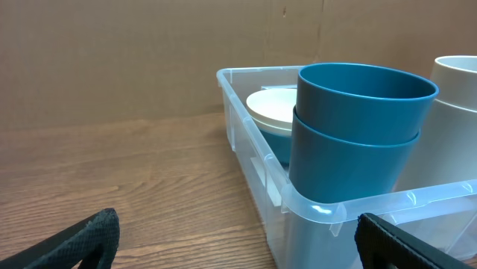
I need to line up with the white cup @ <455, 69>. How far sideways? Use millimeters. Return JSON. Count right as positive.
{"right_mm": 186}
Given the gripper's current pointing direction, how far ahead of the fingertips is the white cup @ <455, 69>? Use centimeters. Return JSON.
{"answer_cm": 14.0}
